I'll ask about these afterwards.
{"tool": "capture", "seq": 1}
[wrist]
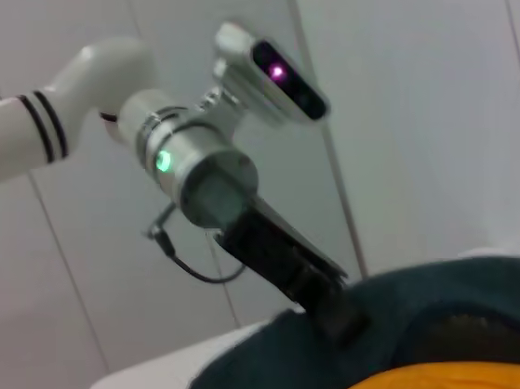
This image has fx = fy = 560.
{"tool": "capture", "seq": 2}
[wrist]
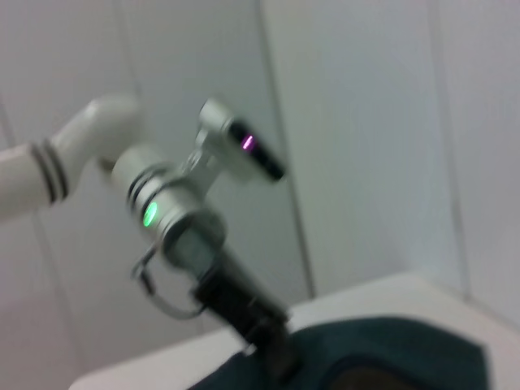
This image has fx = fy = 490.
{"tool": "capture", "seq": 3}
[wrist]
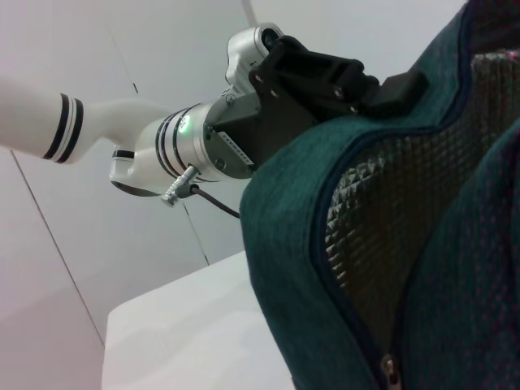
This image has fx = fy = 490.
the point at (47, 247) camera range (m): 1.33
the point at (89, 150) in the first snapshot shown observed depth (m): 1.35
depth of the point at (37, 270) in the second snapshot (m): 1.41
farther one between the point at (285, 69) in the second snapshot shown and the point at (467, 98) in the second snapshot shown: point at (285, 69) in the second snapshot shown
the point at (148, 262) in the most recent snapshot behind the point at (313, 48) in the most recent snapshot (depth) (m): 0.36
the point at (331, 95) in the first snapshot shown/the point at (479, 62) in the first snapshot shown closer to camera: point at (479, 62) in the first snapshot shown
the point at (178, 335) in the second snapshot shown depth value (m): 1.52
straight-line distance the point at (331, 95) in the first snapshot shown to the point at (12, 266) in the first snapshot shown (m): 0.88
